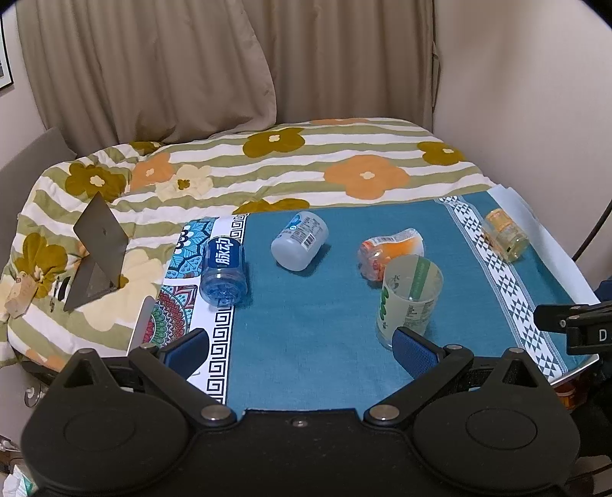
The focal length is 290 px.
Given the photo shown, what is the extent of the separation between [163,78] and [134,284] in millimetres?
1136

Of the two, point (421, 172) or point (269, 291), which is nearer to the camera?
point (269, 291)

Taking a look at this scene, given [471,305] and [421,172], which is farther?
[421,172]

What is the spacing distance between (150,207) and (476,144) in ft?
4.544

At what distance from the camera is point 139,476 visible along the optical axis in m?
0.036

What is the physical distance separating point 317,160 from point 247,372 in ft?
2.830

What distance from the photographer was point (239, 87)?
117.1 centimetres

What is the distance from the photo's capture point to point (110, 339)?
595 mm

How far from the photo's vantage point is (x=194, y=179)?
1.043 meters

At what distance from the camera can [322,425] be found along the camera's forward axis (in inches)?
2.28

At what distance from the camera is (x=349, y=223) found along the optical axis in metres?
0.493

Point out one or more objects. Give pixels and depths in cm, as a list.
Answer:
- blue cloth [306,306]: 38.5 cm

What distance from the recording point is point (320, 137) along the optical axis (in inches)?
43.82

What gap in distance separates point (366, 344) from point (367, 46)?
1.439 metres

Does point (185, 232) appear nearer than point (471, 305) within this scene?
No

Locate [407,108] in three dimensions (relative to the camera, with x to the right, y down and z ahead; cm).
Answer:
(60.5, -89.2, 135.5)

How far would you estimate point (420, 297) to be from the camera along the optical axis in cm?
30.2

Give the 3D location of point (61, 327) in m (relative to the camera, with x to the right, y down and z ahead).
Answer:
(-0.723, 0.185, 0.621)
